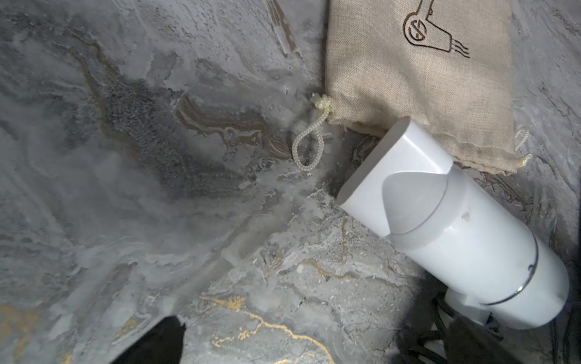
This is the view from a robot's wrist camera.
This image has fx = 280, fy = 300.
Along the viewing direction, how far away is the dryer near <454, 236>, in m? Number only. 0.153
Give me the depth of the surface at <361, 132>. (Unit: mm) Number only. 210
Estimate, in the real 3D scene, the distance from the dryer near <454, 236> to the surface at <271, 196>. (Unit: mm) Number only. 114
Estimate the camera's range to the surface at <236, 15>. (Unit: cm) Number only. 19.1
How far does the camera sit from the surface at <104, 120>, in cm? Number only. 16.2
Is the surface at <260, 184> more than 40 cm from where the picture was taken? no
